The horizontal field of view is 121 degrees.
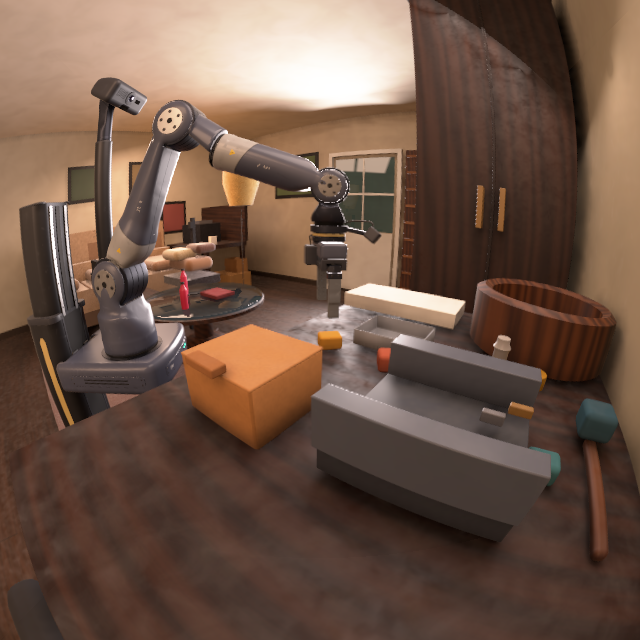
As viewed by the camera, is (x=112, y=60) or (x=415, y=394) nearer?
(x=415, y=394)

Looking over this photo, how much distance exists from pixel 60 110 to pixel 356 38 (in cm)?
325.7

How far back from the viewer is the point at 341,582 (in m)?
0.188

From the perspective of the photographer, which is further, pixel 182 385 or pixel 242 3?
pixel 242 3

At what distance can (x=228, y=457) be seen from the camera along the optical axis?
13.09 inches

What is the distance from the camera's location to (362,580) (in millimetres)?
189

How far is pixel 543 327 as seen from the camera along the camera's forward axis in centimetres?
46.5

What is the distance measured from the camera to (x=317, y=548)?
223mm

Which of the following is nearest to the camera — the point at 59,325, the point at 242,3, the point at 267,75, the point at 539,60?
the point at 59,325

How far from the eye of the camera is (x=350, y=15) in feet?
4.400

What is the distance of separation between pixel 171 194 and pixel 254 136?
1866 mm

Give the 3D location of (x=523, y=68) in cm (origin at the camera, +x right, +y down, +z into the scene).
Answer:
(73.6, -91.0, 64.5)

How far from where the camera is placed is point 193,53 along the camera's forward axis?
171.6 centimetres

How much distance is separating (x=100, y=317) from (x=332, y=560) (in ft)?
2.135

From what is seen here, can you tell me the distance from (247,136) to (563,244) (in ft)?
18.024

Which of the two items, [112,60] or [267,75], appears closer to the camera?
[112,60]

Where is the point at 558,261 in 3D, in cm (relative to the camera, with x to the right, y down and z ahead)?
(83.3, -20.4, 81.6)

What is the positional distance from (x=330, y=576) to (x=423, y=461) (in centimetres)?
13.1

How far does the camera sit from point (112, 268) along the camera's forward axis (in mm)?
530

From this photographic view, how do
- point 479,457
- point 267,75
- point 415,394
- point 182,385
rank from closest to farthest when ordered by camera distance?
point 479,457 < point 415,394 < point 182,385 < point 267,75

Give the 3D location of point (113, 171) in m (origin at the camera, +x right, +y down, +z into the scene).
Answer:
(-3.076, -2.212, 3.403)

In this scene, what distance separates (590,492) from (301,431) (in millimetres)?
391

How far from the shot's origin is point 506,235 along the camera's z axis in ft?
2.988
